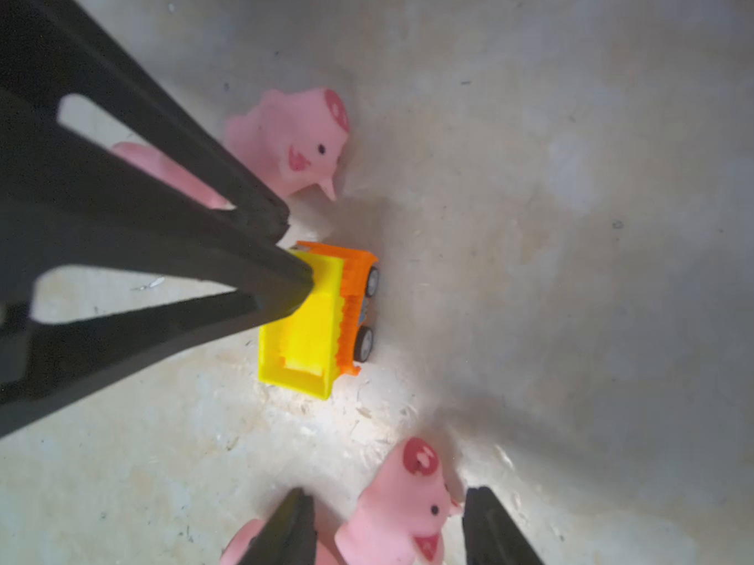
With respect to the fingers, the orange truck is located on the left.
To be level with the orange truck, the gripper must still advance 34 mm.
